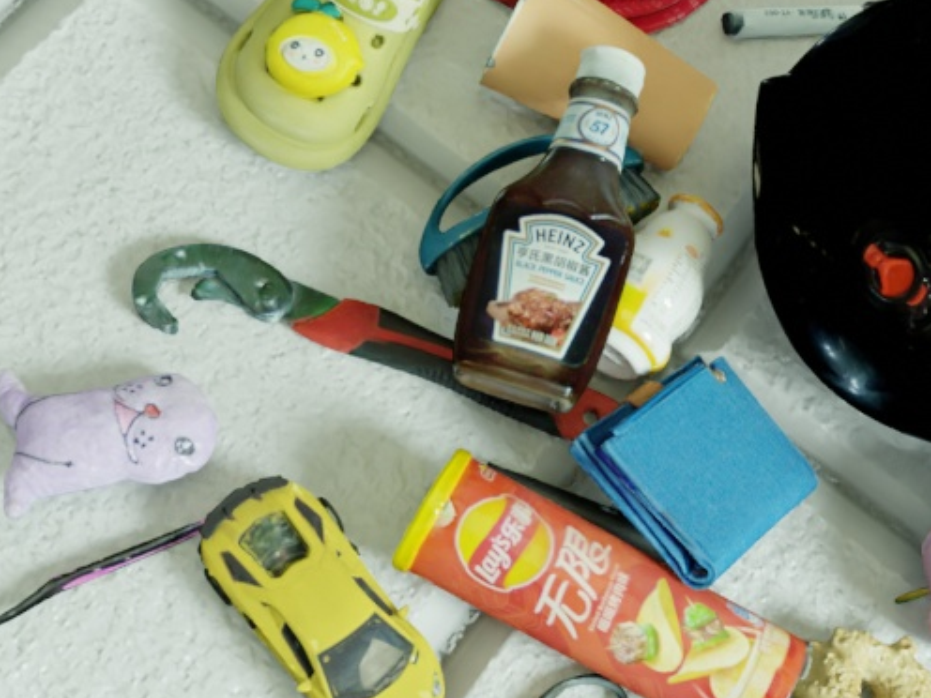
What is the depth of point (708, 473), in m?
0.908
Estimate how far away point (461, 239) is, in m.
0.934
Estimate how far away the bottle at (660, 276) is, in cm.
96.4
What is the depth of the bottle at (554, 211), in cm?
90.9
